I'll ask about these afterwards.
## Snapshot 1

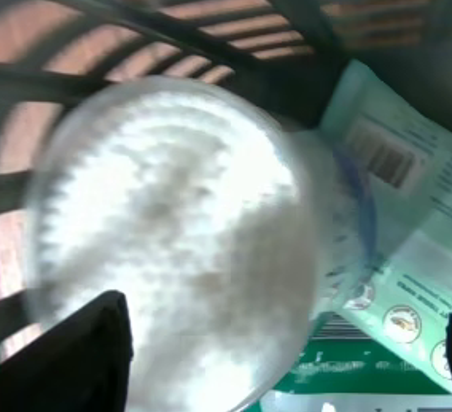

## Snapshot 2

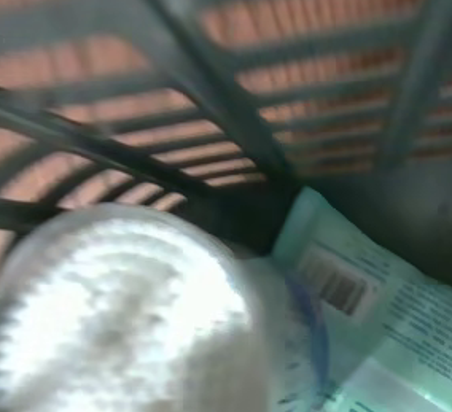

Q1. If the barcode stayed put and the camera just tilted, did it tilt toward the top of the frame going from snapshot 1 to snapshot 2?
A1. yes

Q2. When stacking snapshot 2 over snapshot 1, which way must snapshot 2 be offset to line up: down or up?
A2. up

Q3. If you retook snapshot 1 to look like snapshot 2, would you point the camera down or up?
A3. up

